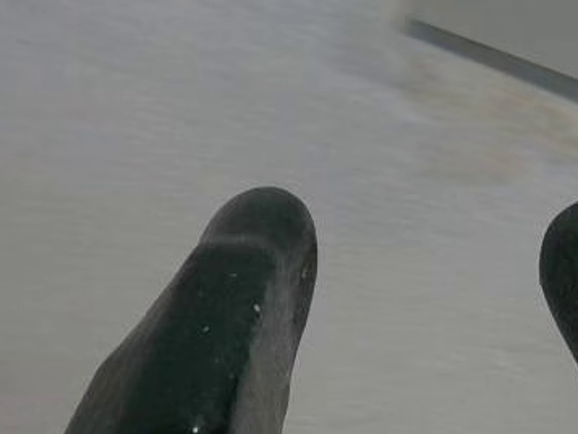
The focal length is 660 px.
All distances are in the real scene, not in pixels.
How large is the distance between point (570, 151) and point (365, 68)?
0.075 meters

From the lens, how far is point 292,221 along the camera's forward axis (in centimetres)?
9.1

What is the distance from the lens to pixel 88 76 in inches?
8.42

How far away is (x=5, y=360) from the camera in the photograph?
29.4cm

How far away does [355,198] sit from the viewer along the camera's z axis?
0.761 feet

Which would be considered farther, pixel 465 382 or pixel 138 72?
pixel 465 382

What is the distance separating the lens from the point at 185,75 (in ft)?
0.691

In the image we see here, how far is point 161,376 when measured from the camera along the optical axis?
0.063 metres

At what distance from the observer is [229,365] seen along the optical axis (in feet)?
0.208

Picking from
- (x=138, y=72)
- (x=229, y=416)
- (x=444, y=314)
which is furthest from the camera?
(x=444, y=314)

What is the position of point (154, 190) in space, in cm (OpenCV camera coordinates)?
(-4.5, -0.9, 23.8)

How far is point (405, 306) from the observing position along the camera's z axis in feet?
0.849

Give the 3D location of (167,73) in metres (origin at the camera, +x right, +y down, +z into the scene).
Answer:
(-0.037, -0.045, 0.211)

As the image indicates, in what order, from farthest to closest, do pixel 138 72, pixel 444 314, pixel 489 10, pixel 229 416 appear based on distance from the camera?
pixel 444 314 > pixel 138 72 > pixel 489 10 > pixel 229 416

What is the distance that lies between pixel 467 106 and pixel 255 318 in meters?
0.157

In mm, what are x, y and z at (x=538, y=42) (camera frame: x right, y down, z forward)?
(74, -52, 189)

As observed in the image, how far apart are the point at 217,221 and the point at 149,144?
0.143m

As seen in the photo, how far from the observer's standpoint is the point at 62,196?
243 millimetres

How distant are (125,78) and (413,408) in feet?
0.603

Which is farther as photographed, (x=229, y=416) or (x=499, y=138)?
(x=499, y=138)

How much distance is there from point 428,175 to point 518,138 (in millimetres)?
33

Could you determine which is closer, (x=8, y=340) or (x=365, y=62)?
(x=365, y=62)

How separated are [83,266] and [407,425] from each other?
15.4 centimetres
